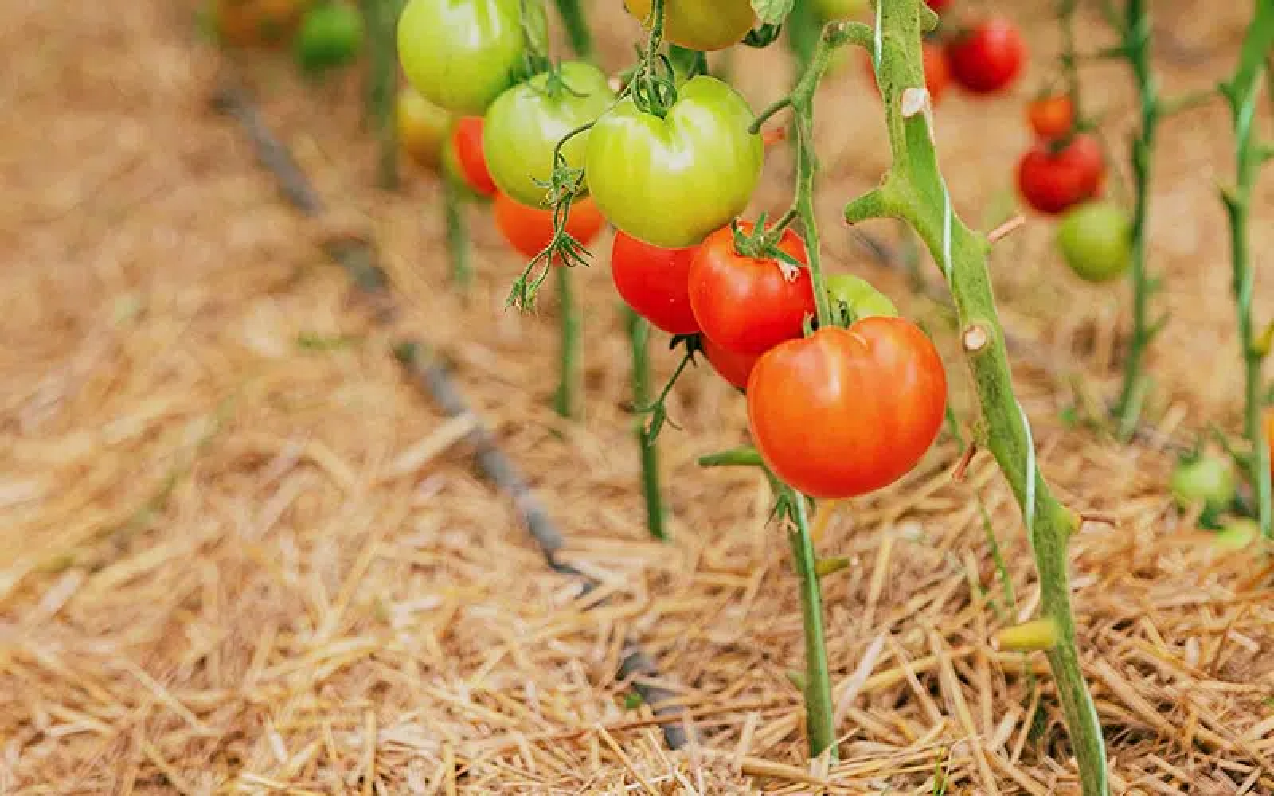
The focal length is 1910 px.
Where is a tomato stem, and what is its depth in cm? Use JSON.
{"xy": [642, 430], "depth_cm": 115.2}
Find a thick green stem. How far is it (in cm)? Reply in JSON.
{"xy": [812, 637], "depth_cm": 100.1}
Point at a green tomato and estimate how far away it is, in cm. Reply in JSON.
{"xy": [676, 164], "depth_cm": 86.0}
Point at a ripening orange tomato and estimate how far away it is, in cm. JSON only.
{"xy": [540, 223], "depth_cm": 105.1}
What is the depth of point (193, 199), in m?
1.79
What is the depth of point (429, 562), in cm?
126.4
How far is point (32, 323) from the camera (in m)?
1.62
